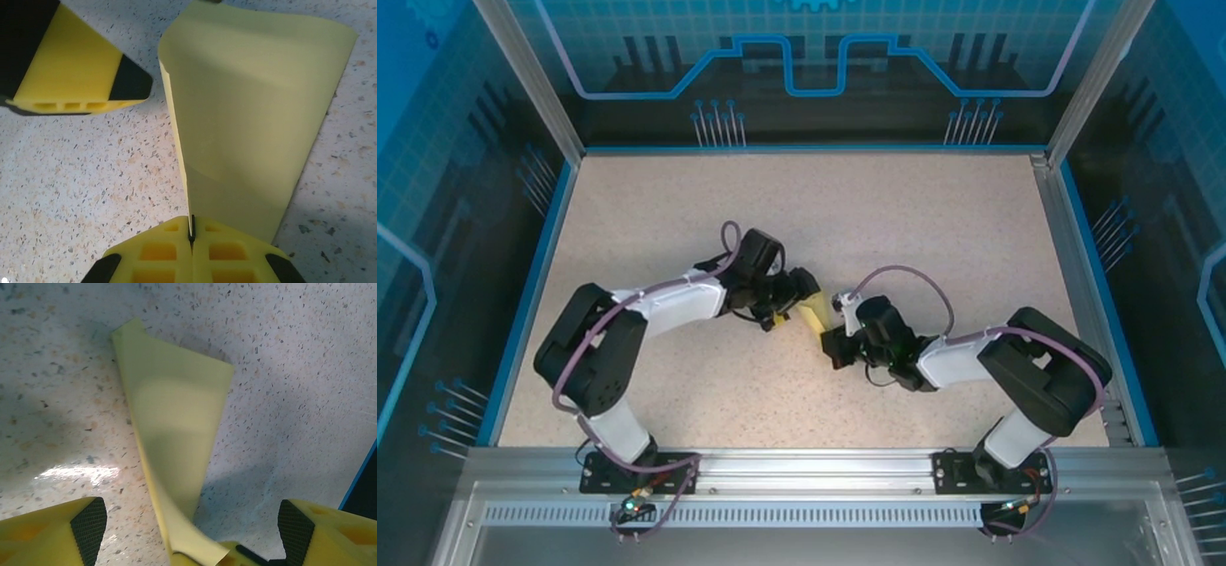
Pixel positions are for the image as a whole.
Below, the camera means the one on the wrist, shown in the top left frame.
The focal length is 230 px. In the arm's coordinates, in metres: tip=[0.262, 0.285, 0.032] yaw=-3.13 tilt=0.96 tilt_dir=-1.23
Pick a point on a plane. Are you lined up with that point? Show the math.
Plane: at (253, 118)
Spot straight below the gripper: (213, 232)
Gap right in the image ≈ 0.027 m
Gap up in the image ≈ 0.055 m
Image right, in the arm's axes = (cos(yaw), sin(yaw)) = (cos(-3.13), sin(-3.13)) = (-1.000, -0.012)
Image up, in the arm's axes = (-sin(yaw), cos(yaw)) = (0.012, -1.000)
Move = gap right × image right + gap up × image up = 0.027 × (-1.000, -0.012) + 0.055 × (0.012, -1.000) = (-0.026, -0.055) m
Goal = tip + move = (0.262, 0.285) + (-0.026, -0.055) = (0.236, 0.230) m
Distance to move = √((-0.026)² + (-0.055)²) = 0.061 m
Lined up (within 0.02 m)? 0.061 ≥ 0.02, so no
